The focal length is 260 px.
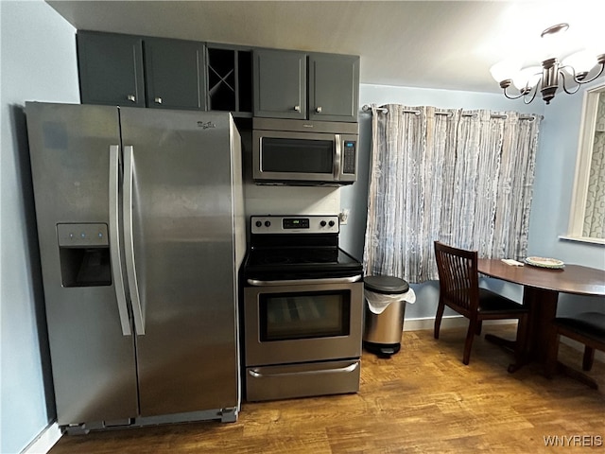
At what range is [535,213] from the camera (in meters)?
2.74

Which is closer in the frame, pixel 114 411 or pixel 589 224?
pixel 114 411

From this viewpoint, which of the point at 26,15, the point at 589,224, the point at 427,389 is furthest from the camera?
the point at 589,224

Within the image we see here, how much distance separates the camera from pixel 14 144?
1.23m

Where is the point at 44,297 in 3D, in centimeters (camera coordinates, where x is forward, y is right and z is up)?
(133, -129, -35)

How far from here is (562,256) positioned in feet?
8.30

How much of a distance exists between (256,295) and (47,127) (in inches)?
52.0

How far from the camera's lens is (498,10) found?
4.66 feet

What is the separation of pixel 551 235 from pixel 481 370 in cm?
158

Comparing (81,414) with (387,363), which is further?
(387,363)

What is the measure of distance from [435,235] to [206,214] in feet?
6.96

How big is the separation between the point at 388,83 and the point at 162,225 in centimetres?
223

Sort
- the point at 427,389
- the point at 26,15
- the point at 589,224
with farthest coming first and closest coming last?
the point at 589,224
the point at 427,389
the point at 26,15

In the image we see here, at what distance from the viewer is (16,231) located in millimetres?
1239

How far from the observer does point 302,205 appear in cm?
234

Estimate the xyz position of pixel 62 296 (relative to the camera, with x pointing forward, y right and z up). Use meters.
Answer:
(1.33, -1.20, -0.35)

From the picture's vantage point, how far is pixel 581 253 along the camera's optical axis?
238 cm

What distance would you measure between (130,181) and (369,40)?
1.67 meters

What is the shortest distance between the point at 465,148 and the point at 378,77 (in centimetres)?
105

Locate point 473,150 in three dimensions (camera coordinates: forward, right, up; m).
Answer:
(2.49, 1.61, 0.72)

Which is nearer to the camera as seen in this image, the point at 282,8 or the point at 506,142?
the point at 282,8

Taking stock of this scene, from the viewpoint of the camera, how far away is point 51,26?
1.43 metres

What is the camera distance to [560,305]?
2.54 meters
